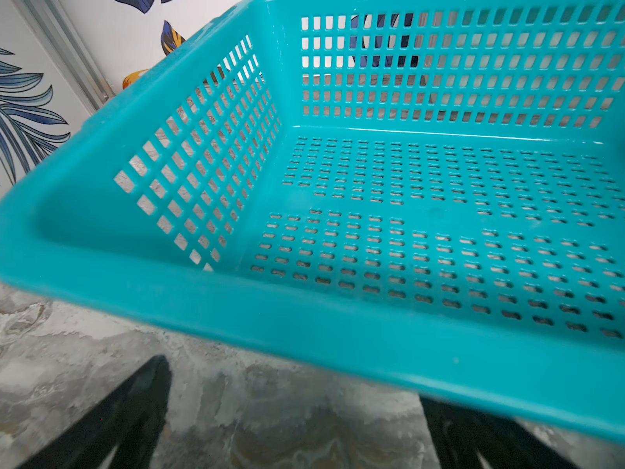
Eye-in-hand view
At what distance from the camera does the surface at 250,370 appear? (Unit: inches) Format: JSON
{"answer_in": 5.7}
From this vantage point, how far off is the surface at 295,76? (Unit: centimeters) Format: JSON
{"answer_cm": 22.9}
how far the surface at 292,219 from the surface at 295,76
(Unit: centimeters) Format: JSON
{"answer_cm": 12.5}
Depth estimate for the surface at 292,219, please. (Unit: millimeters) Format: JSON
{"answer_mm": 198}
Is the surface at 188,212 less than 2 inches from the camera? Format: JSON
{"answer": false}
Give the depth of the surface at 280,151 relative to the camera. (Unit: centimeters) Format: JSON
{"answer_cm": 24.3}
